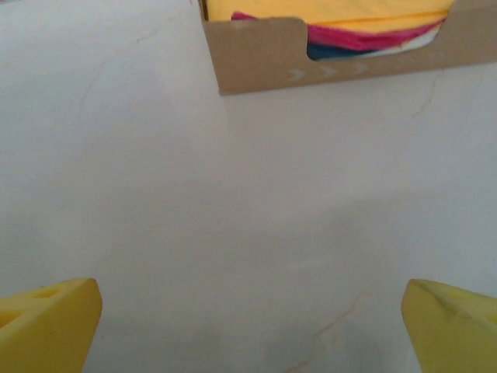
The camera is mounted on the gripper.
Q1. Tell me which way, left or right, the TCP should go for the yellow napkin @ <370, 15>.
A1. Right

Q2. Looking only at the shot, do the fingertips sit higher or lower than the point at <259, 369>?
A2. Higher

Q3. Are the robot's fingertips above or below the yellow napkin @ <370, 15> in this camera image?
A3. Below

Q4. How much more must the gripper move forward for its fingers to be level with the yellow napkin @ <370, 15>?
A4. 146mm

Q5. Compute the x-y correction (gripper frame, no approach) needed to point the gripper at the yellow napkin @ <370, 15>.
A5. Right 73mm, up 82mm

